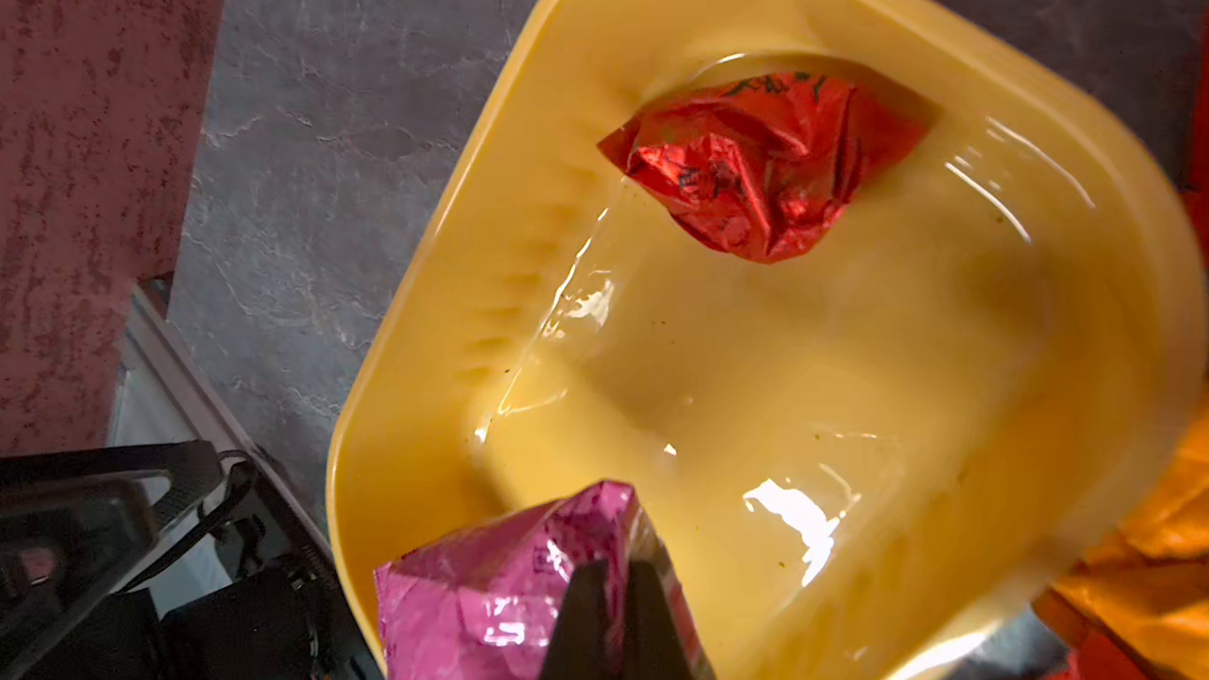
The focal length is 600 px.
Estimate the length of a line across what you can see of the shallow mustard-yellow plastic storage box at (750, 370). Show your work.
Real span ≈ 17.2 cm
Opposite edges: (432, 219), (1097, 536)
Span in the image = √((1097 - 432)² + (536 - 219)²) = 737 px
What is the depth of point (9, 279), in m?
0.427
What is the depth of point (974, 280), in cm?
16.1
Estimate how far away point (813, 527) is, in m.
0.186
